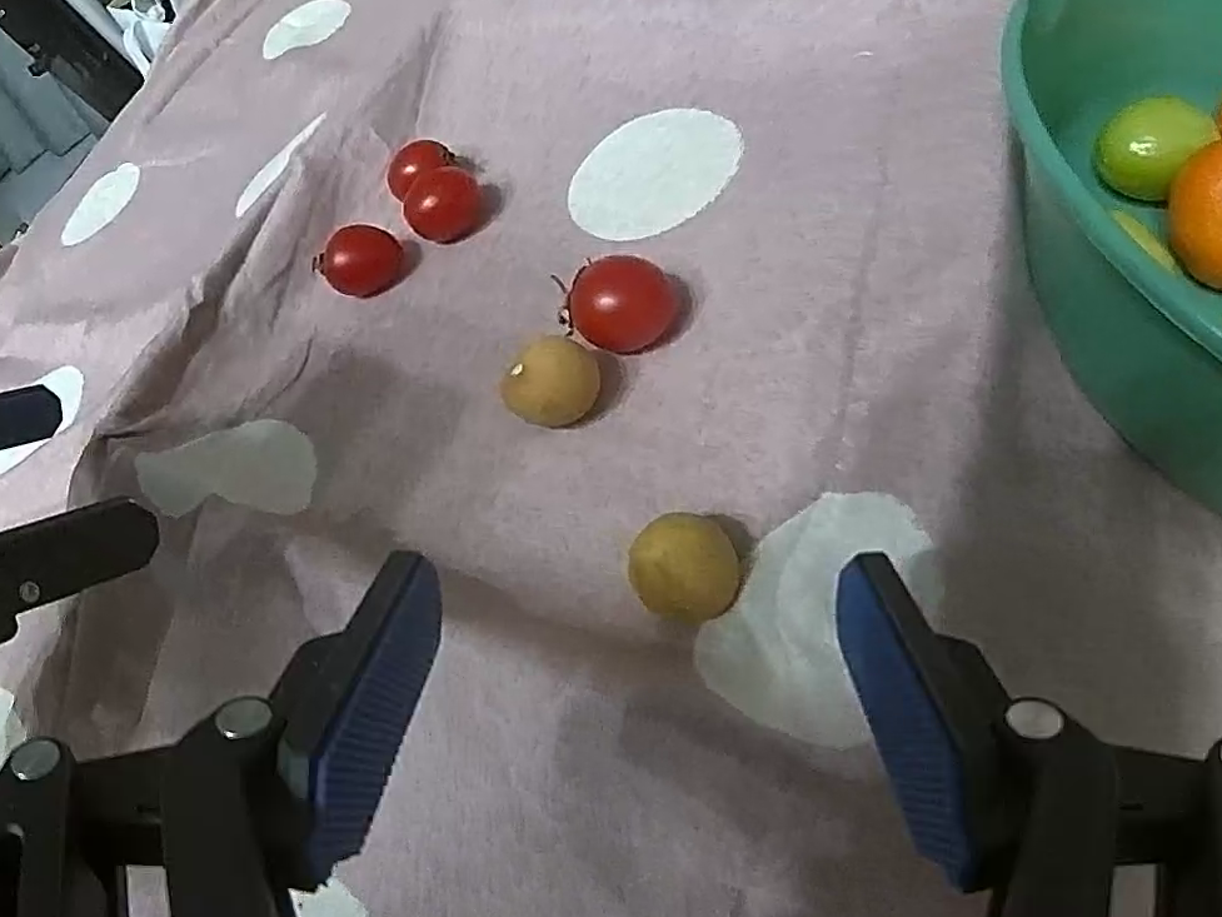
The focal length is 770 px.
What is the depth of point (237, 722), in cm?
7.1
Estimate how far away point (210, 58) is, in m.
0.478
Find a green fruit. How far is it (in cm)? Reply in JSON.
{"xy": [1146, 144], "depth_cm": 20.0}
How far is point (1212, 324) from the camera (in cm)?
10.8
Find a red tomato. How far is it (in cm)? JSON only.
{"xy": [618, 303], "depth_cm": 22.1}
